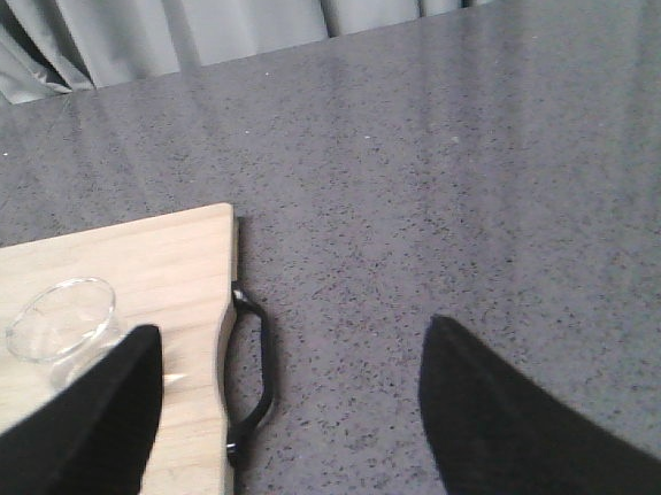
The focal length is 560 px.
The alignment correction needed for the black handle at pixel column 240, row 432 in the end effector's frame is 2.5 cm to the left and 11.9 cm down.
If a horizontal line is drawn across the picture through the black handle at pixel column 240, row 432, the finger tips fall above it.
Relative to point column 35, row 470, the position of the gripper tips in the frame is higher.
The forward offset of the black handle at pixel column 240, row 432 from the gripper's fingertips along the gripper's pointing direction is 11.0 cm.
